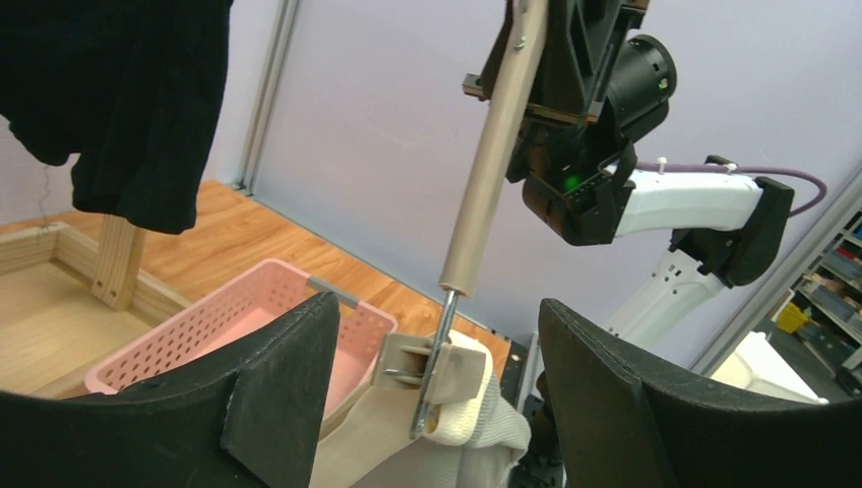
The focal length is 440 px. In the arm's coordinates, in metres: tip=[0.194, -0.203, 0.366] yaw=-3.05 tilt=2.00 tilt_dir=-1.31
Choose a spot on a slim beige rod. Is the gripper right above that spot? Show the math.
Slim beige rod: pixel (518, 65)
Where the gripper would land: (436, 303)
Error right in the picture ~ 0.000 m
Error up in the picture ~ 0.048 m
Picture right, in the arm's axes = (cos(yaw), sin(yaw)) = (cos(-3.05), sin(-3.05)) = (-0.996, -0.091)
Picture up, in the arm's axes = (-sin(yaw), cos(yaw)) = (0.091, -0.996)
Move = error right * picture right + error up * picture up = 0.000 * (-0.996, -0.091) + 0.048 * (0.091, -0.996) = (0.004, -0.048) m
Target = tip + move = (0.194, -0.203) + (0.004, -0.048) = (0.198, -0.251) m
Length of the move = sqrt(0.004**2 + (-0.048)**2) = 0.048 m
Lined up (within 0.02 m)? 0.048 >= 0.02, so no
